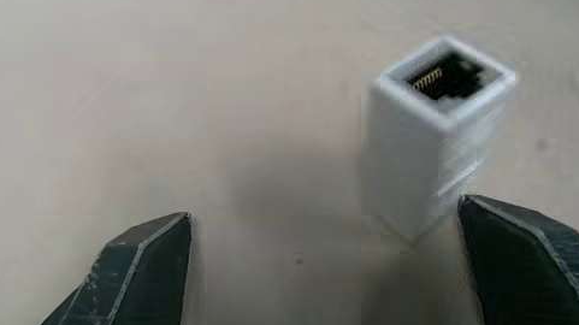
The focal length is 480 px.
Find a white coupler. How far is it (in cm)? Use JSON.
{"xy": [437, 130], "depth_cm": 8.0}
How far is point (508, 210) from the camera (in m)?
0.09
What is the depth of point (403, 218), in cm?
9.8
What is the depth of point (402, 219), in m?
0.10
